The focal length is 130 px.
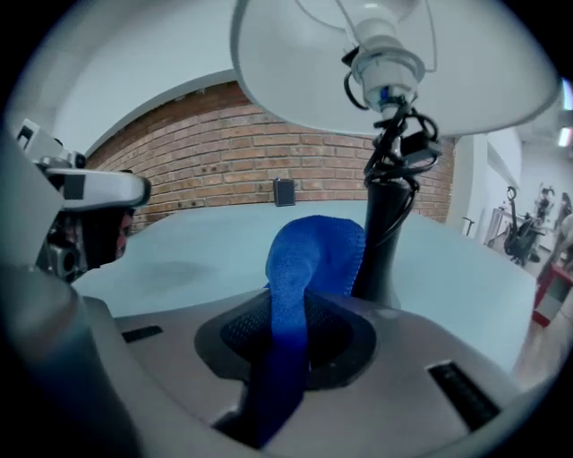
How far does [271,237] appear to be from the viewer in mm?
348

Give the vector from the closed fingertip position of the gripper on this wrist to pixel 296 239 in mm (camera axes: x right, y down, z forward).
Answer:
(14, -41, 1)

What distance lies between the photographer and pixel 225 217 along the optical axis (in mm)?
531

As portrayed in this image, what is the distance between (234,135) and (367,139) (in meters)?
0.738

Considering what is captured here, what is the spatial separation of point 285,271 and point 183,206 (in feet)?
2.994

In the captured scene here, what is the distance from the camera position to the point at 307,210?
566 millimetres

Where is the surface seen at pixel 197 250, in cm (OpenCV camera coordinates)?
(-22.7, 6.4, 29.8)

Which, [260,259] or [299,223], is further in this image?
[260,259]

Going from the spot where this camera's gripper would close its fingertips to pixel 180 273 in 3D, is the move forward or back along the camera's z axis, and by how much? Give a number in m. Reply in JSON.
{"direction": "forward", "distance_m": 0.109}

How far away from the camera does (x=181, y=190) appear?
687mm

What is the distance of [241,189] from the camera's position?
2.321 feet

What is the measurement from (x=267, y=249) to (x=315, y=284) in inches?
8.29

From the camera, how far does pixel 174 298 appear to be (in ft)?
0.522

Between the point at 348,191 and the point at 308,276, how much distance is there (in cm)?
75.5

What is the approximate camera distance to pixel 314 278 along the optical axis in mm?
101

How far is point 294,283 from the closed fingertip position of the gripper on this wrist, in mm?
18

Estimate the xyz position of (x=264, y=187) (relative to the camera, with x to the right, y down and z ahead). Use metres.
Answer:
(-0.128, -0.200, 0.711)

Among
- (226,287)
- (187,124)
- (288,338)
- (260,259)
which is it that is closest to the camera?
(288,338)

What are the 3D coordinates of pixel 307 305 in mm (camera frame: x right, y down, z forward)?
(14, 60, 90)

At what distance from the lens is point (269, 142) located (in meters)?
0.633

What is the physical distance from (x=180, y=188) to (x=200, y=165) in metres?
0.199

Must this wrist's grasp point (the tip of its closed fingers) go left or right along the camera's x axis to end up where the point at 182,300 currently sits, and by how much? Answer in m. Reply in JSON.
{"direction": "left", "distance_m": 0.155}

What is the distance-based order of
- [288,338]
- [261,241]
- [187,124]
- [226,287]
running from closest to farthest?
[288,338]
[226,287]
[261,241]
[187,124]

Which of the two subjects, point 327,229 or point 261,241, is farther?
point 261,241

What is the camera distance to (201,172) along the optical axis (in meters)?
0.662

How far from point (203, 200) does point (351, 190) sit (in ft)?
2.844

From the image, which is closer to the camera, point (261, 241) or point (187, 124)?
point (261, 241)
